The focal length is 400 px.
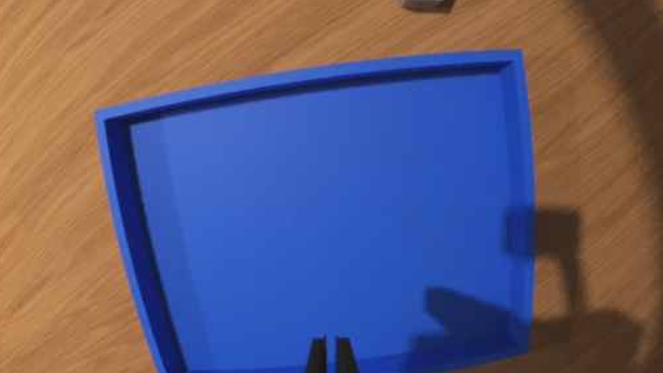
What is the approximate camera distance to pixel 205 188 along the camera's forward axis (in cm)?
25.1

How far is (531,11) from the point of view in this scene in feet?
0.776

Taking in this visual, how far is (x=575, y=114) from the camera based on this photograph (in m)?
0.248

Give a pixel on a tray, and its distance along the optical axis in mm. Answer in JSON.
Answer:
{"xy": [328, 219], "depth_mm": 255}

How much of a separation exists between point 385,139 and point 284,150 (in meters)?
0.064

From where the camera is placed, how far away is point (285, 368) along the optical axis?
27.1 cm

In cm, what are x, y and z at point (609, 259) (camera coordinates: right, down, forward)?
(22.8, 5.9, 26.7)

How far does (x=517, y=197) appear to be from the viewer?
0.793 feet

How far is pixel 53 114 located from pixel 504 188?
33.1cm

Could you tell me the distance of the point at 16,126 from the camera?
0.244m

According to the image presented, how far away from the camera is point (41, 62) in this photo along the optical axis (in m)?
0.237

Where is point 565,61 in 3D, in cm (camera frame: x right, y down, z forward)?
(16.8, -9.0, 24.2)

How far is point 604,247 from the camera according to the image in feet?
0.870

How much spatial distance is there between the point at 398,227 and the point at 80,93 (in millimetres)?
244
